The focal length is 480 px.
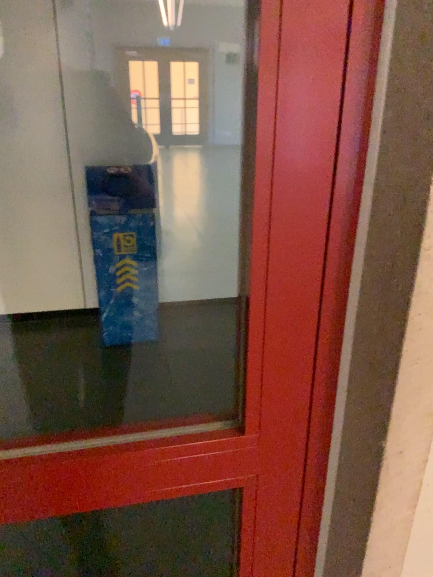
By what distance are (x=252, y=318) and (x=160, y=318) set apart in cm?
285

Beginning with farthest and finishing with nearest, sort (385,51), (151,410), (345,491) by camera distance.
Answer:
(151,410) > (345,491) > (385,51)

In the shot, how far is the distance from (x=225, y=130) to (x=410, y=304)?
2833 mm

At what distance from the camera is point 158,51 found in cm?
289

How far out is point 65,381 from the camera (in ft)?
8.73

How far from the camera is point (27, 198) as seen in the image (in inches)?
45.8

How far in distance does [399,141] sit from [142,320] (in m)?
2.55

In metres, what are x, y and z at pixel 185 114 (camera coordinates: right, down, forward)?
(-0.19, -1.06, 3.06)

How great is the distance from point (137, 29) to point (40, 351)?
199 cm

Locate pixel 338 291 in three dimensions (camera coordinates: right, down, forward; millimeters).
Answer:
(153, 11, 603)

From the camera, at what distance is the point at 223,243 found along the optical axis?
3492 millimetres

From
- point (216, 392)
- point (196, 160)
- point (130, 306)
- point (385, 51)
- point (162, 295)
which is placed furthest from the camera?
point (162, 295)

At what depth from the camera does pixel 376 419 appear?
2.04 feet

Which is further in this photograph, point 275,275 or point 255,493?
point 255,493

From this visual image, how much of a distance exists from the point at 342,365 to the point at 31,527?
5.19 feet

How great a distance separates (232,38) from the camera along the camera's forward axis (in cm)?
296

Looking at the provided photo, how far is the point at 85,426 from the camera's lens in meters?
2.35

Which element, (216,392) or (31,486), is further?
(216,392)

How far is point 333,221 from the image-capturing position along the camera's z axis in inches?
22.2

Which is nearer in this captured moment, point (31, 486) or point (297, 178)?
point (297, 178)

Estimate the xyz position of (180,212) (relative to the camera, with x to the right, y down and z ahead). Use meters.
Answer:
(-0.24, -0.48, 3.29)

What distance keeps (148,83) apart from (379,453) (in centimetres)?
279

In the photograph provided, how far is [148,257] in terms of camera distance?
2.15 metres
